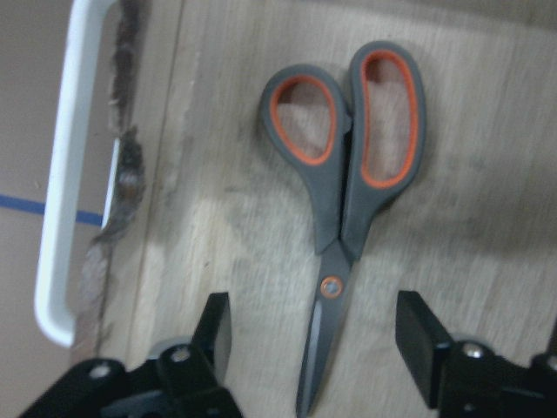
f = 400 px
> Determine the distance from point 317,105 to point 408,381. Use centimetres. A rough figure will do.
15 cm
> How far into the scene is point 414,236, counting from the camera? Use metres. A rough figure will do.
0.21 m
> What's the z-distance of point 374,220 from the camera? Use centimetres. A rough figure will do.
20 cm
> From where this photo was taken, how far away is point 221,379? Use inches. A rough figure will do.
5 in
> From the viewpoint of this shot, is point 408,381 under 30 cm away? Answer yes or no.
Yes
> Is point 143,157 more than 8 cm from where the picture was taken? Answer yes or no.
Yes
